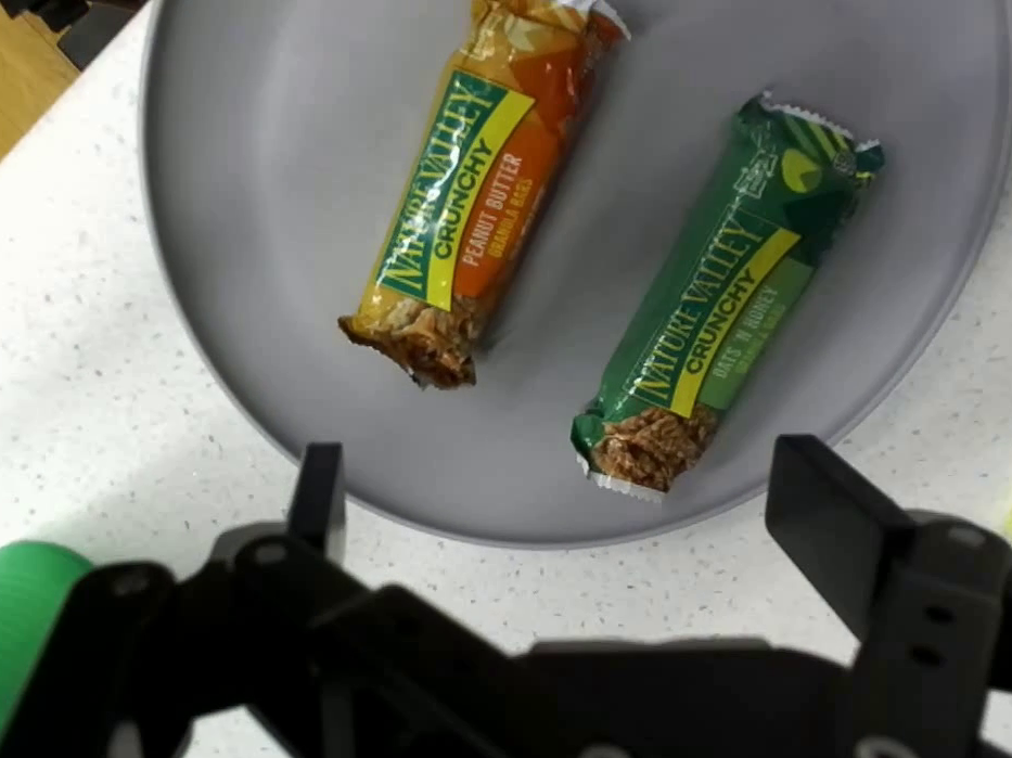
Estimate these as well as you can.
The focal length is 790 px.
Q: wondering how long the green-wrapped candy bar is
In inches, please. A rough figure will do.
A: 5 inches
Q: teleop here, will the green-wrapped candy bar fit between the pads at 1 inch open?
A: No
